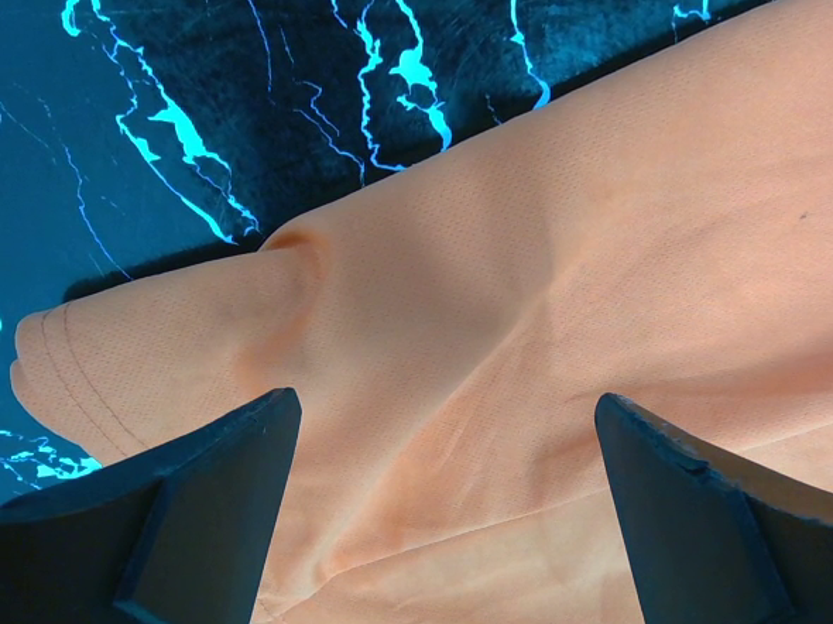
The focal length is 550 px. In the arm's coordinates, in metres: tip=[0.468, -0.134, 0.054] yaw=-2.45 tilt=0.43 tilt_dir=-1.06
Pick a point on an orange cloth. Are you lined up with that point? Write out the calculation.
Orange cloth: pixel (675, 239)
Where the gripper would land: (439, 345)
Error right in the picture: about 0.073 m
Error up in the picture: about 0.035 m
Picture right, in the arm's axes = (cos(yaw), sin(yaw)) = (cos(-2.45), sin(-2.45)) = (-0.770, -0.638)
Picture up, in the arm's axes = (-sin(yaw), cos(yaw)) = (0.638, -0.770)
Move = error right * picture right + error up * picture up = 0.073 * (-0.770, -0.638) + 0.035 * (0.638, -0.770) = (-0.034, -0.074) m
Target = tip + move = (0.468, -0.134) + (-0.034, -0.074) = (0.434, -0.208) m
Length of the move = sqrt((-0.034)^2 + (-0.074)^2) = 0.081 m
Lined up (within 0.02 m)? 0.081 >= 0.02, so no
